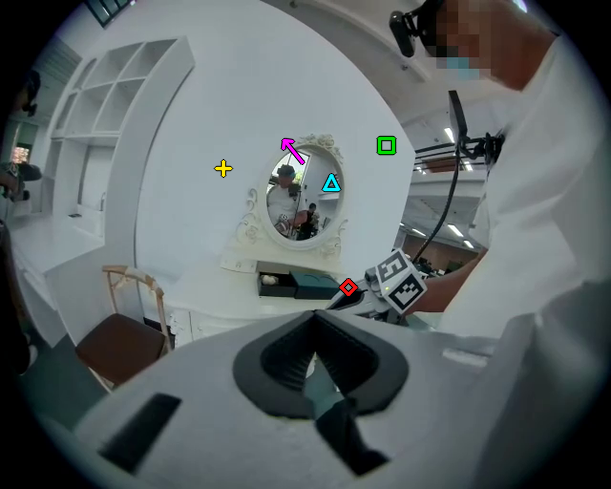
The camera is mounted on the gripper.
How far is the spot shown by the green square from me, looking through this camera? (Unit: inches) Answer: 38.4 inches
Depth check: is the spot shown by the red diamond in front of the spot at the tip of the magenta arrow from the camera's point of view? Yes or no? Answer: yes
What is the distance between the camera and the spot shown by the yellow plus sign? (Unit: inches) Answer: 25.7 inches
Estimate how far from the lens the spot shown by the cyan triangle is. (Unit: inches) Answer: 36.2 inches
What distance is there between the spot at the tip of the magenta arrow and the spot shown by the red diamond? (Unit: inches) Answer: 32.7 inches
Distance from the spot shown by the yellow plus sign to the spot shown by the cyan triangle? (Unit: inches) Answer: 26.1 inches
